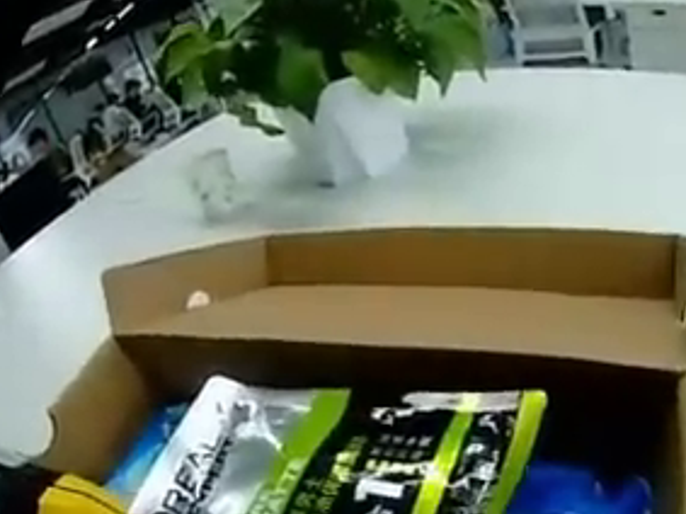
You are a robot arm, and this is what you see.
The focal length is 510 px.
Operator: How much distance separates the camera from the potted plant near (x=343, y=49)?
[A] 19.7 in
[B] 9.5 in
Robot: [A]
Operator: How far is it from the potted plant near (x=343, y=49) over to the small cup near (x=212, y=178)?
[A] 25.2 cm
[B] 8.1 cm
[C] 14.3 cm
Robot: [A]
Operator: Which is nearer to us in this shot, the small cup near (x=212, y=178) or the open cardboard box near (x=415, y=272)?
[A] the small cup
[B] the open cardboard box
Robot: [B]
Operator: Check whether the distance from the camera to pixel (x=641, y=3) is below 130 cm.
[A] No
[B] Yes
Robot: [A]
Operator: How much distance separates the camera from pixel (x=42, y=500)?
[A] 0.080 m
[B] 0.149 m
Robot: [B]
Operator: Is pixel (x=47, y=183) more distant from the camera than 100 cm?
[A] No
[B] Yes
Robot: [B]
